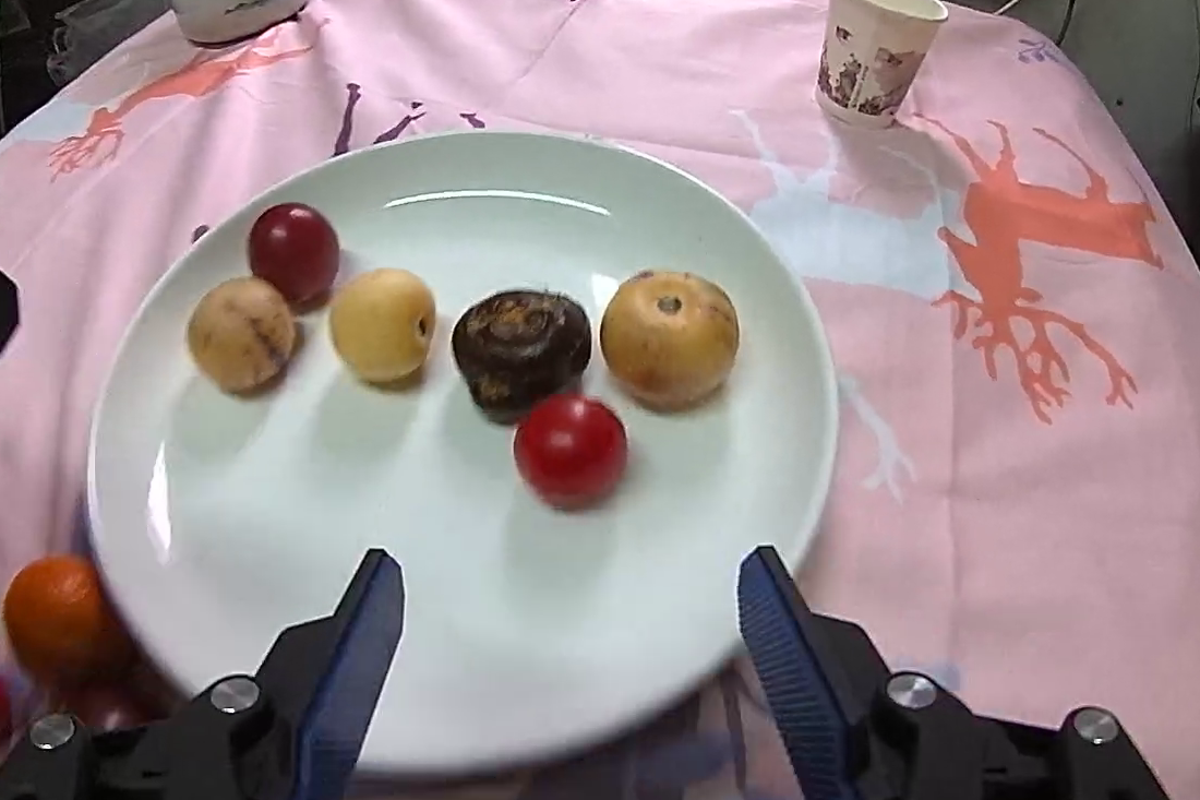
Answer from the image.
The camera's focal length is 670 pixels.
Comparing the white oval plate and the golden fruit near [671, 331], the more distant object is the golden fruit.
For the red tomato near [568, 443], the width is 3 cm.
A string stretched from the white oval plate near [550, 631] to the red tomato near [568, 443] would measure 5 cm.
